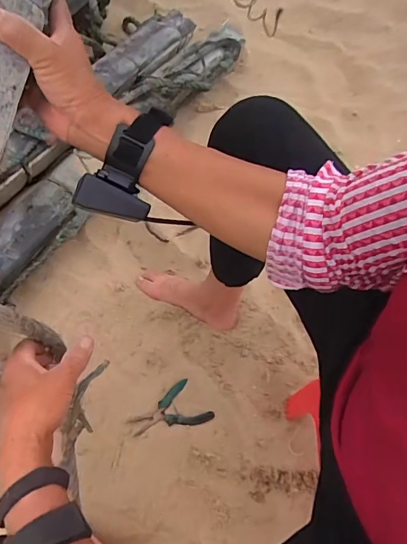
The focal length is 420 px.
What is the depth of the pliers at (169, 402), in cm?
79.2
